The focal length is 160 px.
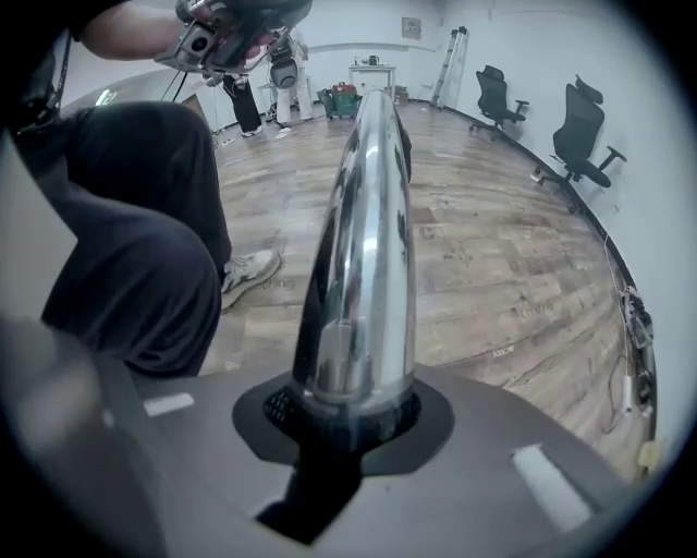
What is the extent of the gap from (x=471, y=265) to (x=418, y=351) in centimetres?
36.1

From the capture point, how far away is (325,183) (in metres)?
0.82

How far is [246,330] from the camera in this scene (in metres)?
0.46

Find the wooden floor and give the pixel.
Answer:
(512, 273)

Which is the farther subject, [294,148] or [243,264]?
[294,148]

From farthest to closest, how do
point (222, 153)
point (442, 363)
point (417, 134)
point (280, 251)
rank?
point (222, 153) → point (417, 134) → point (280, 251) → point (442, 363)

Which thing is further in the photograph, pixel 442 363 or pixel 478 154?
pixel 478 154

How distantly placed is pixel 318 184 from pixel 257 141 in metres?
1.61

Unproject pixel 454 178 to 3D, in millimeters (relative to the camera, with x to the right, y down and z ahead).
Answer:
(634, -568, 798)

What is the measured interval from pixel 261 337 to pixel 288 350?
0.315ft

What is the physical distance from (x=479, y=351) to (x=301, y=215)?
2.694ft

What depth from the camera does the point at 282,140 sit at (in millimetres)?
1363

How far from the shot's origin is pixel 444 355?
37.4 cm

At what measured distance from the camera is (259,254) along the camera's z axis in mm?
520

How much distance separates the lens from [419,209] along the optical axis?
2.162ft

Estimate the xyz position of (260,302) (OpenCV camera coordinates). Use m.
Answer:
(-0.287, 0.094, 0.503)

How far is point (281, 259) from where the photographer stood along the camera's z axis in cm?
58.2

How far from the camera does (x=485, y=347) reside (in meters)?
0.37
